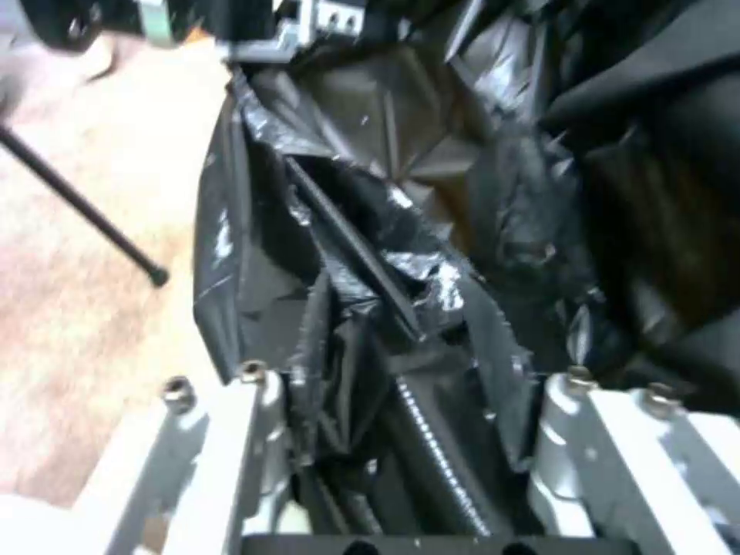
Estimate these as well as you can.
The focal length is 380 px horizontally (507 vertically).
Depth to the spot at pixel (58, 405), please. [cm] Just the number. 67.6
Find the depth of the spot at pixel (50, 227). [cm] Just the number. 91.3
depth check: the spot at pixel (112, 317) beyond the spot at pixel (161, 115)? no
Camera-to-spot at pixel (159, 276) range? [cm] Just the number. 80.8
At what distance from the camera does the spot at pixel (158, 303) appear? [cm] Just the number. 78.1
